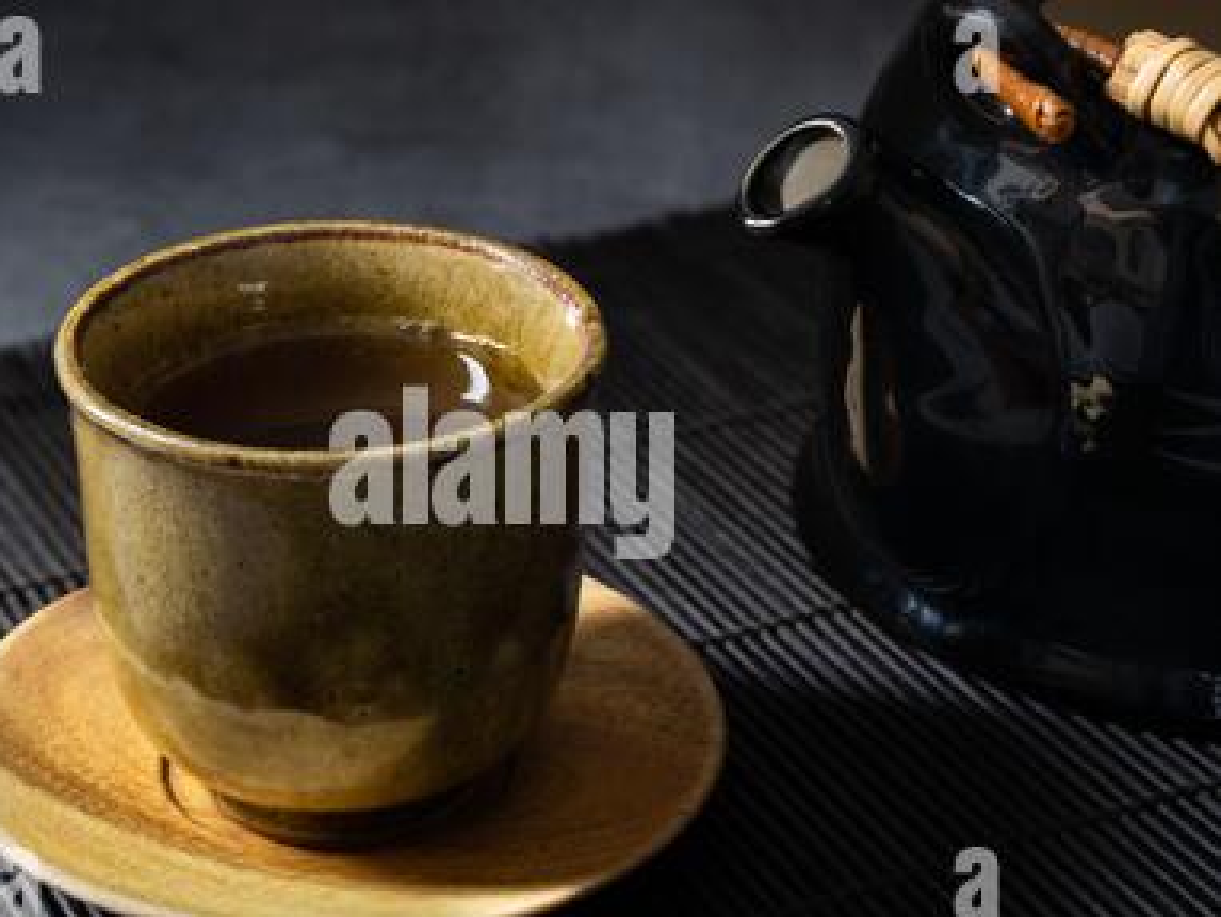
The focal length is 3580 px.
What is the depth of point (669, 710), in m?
0.588
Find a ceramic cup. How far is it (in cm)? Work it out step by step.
Location: (298, 586)
Edges: (273, 228), (362, 841)
Size in the image = sqrt((362 - 273)^2 + (841 - 228)^2) = 619 px
Actual size: about 9.4 cm
Depth = focal length * actual size / size in the image = 3580 * 9.4 / 619 = 54.4 cm
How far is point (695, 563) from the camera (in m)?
0.676
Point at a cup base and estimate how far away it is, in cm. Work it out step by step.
Location: (362, 819)
Edges: (231, 819), (503, 784)
Size in the image = sqrt((503 - 231)^2 + (819 - 784)^2) = 274 px
Actual size: about 4.3 cm
Depth = focal length * actual size / size in the image = 3580 * 4.3 / 274 = 56.2 cm
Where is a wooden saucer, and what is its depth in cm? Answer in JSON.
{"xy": [260, 886], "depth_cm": 54.4}
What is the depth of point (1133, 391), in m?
0.583
